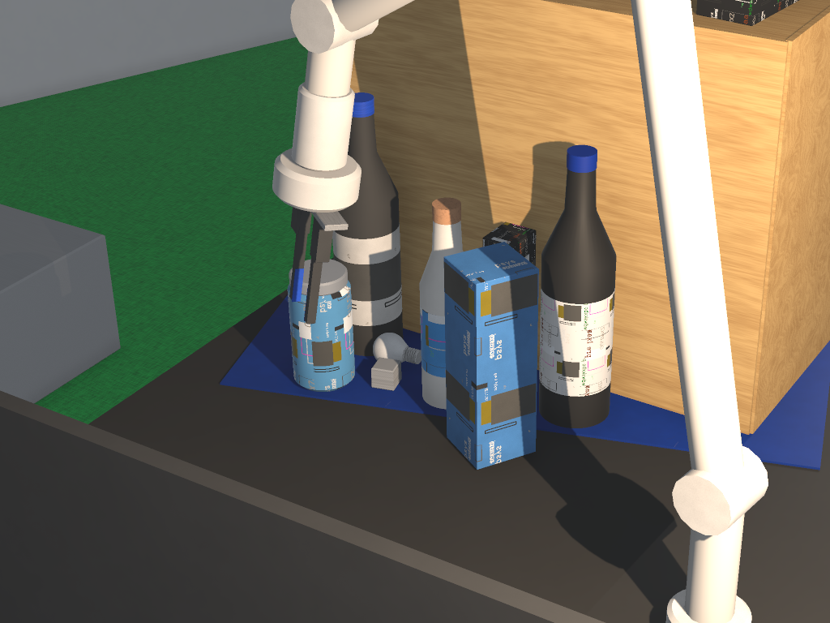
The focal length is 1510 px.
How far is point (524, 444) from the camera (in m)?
1.552
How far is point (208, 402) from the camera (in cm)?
166.8
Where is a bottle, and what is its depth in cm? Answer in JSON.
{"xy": [577, 304], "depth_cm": 152.8}
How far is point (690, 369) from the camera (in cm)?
117.8
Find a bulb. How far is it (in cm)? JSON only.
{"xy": [395, 349], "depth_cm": 169.9}
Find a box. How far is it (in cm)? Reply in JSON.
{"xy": [491, 353], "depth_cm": 148.0}
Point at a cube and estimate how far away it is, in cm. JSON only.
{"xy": [386, 374], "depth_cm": 166.6}
